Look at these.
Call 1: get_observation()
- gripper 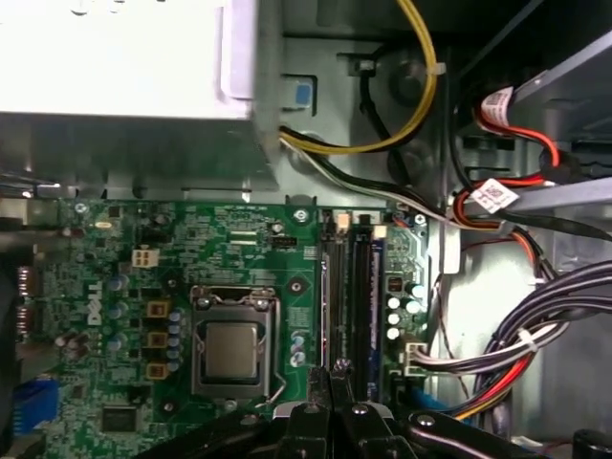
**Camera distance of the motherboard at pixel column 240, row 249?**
22.9 cm

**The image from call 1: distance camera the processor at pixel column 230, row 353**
22.3 cm

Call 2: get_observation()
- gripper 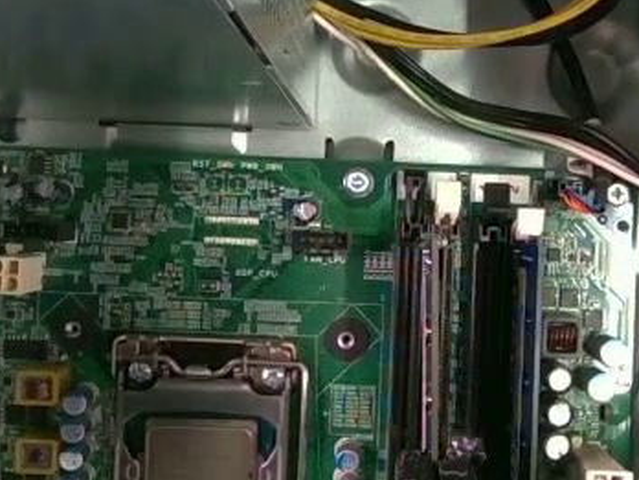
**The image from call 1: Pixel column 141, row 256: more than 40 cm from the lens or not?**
No

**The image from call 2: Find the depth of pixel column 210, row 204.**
20.6 cm

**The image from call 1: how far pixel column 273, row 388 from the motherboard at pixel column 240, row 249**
8.6 cm

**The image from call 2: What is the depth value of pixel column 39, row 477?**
21.1 cm

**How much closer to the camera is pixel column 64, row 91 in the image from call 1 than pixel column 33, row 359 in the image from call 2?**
12.2 cm

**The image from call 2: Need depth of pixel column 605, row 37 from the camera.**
20.6 cm

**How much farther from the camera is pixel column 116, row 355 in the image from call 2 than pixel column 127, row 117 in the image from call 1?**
11.7 cm

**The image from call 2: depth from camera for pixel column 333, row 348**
20.5 cm

